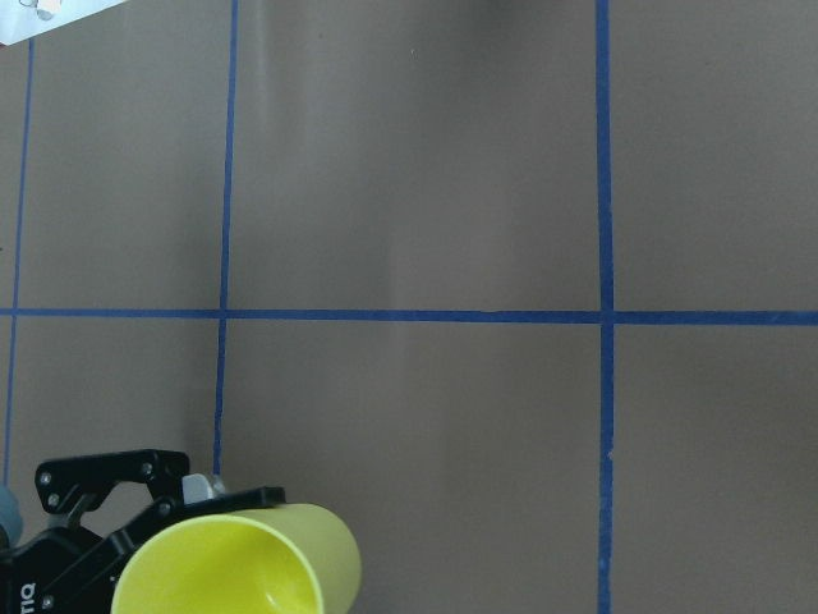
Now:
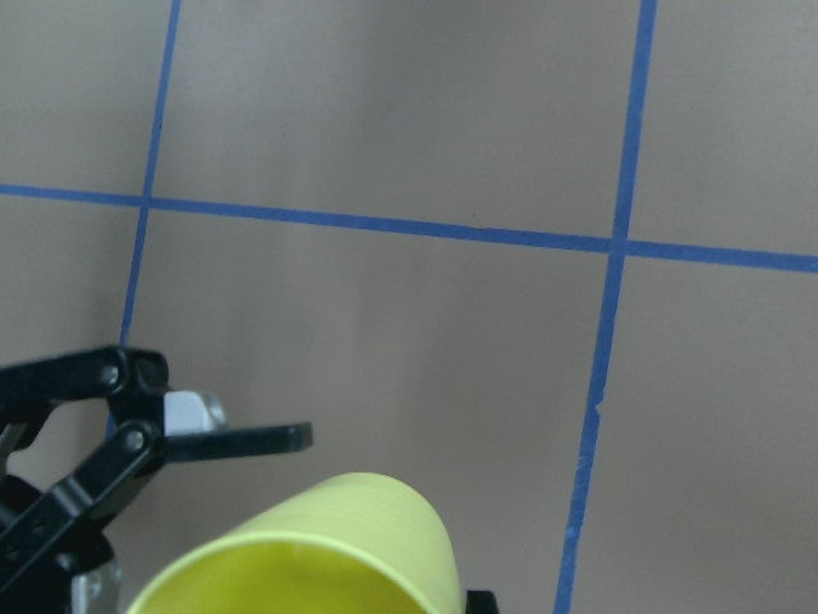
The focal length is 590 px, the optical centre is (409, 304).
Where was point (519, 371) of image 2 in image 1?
[540, 429]
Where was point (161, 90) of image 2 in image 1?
[225, 221]
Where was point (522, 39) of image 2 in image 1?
[506, 151]
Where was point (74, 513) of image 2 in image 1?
moved
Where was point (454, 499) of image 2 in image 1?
[500, 542]
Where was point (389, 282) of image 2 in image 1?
[424, 363]
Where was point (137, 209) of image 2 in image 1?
[217, 320]
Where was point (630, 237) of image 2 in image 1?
[616, 308]
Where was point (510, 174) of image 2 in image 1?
[511, 264]
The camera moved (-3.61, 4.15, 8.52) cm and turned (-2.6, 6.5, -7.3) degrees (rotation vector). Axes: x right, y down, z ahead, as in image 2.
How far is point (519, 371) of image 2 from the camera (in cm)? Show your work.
Same point in image 1: (540, 429)
Lens distortion: small
Without the rotation = (540, 429) rotated by (2.6, -6.5, 7.3) degrees = (456, 410)
Disparity in x = 456 - 519 = -63 px
Pixels from centre = 456 - 409 = 47 px
Depth = (focal length * move right - pixels from centre * move ahead) / disparity = (590 * (-3.61) - 47 * 8.52) / (-63) = (-2129.9 - 400.44) / (-63) = -2530.34 / (-63) = 40.2 cm
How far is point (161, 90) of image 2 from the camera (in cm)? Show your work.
Same point in image 1: (225, 221)
Lens distortion: small
Without the rotation = (225, 221) rotated by (2.6, -6.5, 7.3) degrees = (161, 161)
Disparity in y = 161 - 90 = 71 px
Pixels from centre = 161 - 304 = -143 px
Depth = (focal length * move down - pixels from centre * move ahead) / disparity = (590 * 4.15 - (-143) * 8.52) / 71 = (2448.5 - (-1218.36)) / 71 = 3666.86 / 71 = 51.6 cm
